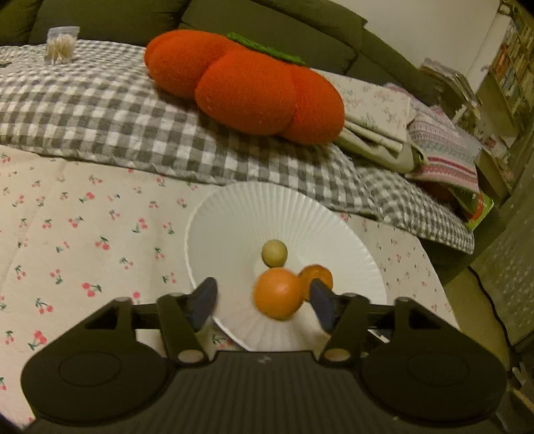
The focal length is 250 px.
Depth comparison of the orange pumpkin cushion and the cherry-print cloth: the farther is the orange pumpkin cushion.
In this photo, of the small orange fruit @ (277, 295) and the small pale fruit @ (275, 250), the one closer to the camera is the small orange fruit.
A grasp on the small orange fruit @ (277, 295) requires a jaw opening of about 1.6 in.
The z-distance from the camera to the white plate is 9.3 in.
